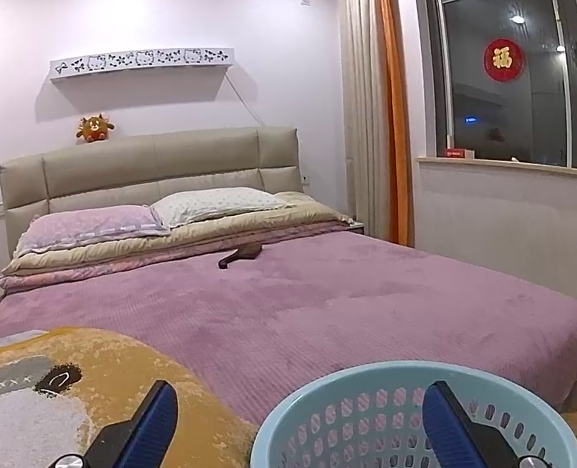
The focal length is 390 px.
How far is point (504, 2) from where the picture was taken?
about 5.5 feet
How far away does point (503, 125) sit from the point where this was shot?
about 6.1 feet
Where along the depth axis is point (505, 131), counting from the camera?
about 6.1 feet
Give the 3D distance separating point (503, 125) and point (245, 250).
about 5.1 feet
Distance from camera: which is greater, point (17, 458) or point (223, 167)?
point (223, 167)
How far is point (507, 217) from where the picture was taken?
about 6.0 feet
